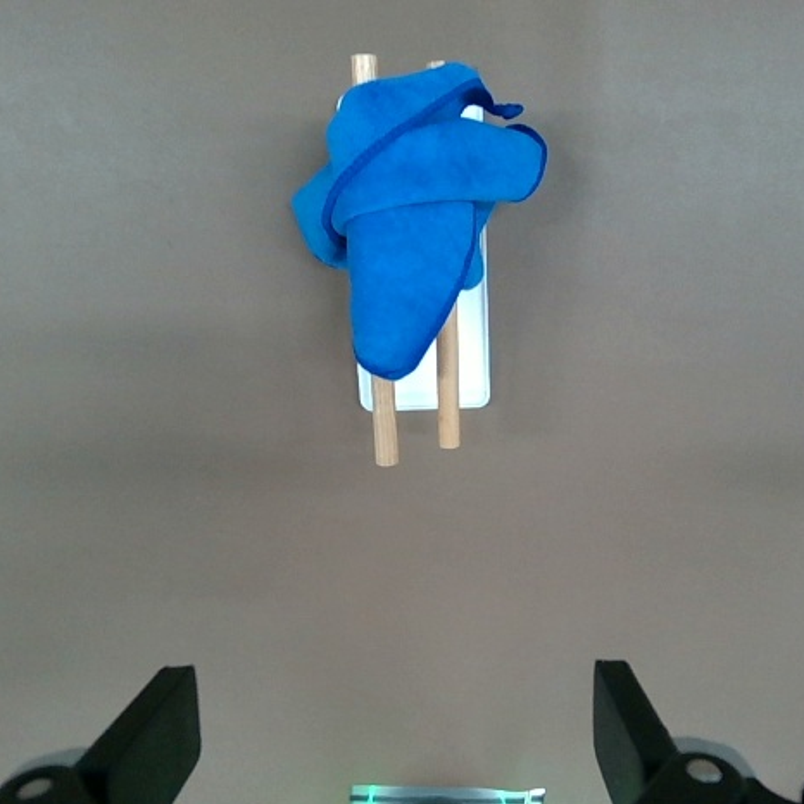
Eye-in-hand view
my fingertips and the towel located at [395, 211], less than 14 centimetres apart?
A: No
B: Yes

A

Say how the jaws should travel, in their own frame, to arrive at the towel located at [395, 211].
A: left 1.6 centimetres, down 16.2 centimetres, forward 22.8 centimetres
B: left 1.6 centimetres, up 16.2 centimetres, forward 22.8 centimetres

B

